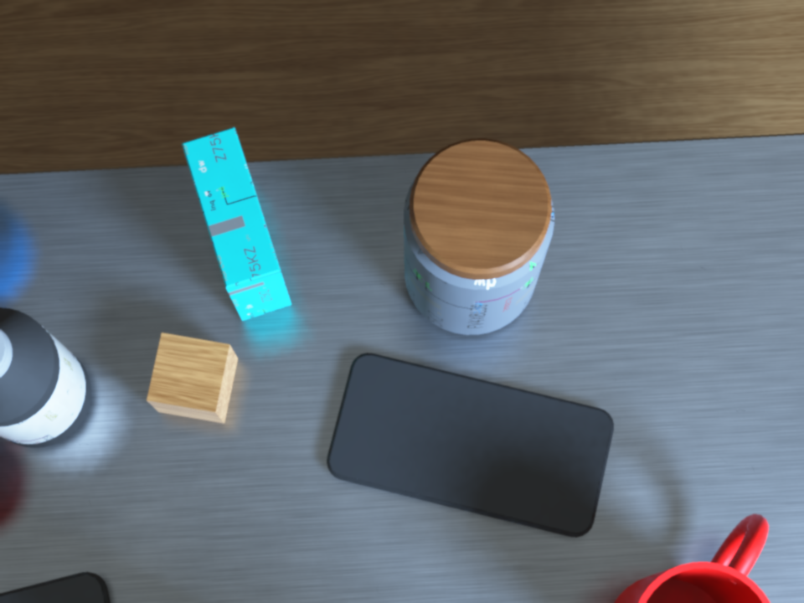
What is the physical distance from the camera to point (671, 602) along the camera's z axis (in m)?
0.761

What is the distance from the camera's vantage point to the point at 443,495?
0.771 meters

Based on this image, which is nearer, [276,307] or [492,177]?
[492,177]

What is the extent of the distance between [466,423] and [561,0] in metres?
0.859

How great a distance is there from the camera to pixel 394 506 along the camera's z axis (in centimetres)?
77.8

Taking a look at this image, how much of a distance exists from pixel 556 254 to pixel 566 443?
10.8 centimetres

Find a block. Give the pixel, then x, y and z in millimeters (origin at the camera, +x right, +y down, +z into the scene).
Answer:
[193,378], at (-110, 40, 758)

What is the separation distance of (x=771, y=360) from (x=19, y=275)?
0.421 metres

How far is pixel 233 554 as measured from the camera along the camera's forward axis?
77.2 cm

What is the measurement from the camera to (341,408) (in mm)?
783

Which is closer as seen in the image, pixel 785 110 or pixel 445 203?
pixel 445 203

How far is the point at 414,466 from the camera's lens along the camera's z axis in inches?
30.49

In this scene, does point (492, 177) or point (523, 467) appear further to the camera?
point (523, 467)

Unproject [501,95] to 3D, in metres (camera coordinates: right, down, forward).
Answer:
(0.104, -0.216, 1.510)

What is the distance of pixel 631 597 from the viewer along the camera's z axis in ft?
2.308

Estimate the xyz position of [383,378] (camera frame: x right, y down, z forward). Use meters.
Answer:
(-0.010, 0.042, 0.786)

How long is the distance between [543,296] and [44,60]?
886mm

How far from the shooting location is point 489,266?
678 mm

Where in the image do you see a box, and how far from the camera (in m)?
(236, 224), 0.738 m
